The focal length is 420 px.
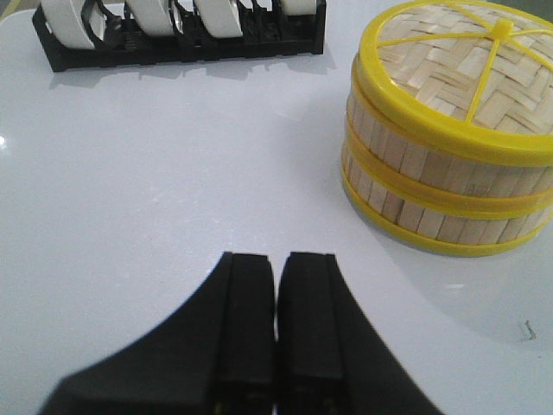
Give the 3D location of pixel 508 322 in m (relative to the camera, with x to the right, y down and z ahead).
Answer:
(0.190, 0.110, 0.351)

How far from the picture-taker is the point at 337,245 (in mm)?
407

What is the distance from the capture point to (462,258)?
0.396m

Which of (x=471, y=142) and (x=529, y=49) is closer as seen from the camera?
(x=471, y=142)

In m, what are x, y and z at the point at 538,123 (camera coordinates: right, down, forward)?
(0.193, -0.048, 0.315)

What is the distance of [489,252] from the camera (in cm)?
39.3

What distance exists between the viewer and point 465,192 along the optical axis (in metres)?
0.344

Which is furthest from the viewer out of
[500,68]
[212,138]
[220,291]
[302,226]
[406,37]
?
[212,138]

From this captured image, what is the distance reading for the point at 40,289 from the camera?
37.1 cm

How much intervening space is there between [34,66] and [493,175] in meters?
0.632

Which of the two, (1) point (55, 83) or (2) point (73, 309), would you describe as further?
(1) point (55, 83)

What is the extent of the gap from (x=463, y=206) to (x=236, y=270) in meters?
0.297

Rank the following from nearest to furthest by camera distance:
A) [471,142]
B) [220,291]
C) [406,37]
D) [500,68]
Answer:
[220,291] → [471,142] → [500,68] → [406,37]

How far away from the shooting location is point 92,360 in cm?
32.9

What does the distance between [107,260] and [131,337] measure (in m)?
0.082

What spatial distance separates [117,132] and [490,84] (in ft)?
1.347

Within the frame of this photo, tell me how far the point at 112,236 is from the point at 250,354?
0.366m

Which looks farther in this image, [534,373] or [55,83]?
[55,83]

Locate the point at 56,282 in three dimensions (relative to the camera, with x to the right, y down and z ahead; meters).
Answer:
(-0.194, 0.082, 0.375)

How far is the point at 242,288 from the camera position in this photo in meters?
0.098

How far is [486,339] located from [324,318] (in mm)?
314

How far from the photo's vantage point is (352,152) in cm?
41.7

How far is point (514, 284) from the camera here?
1.232 feet
